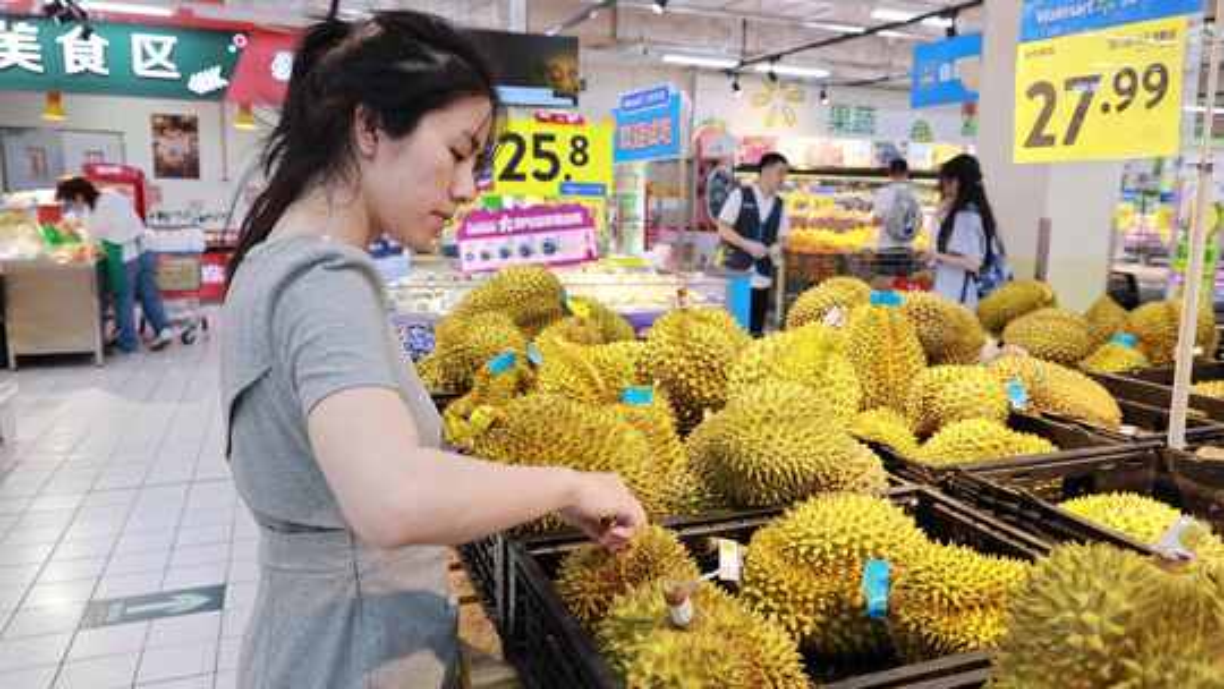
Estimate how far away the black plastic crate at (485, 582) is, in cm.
143.8
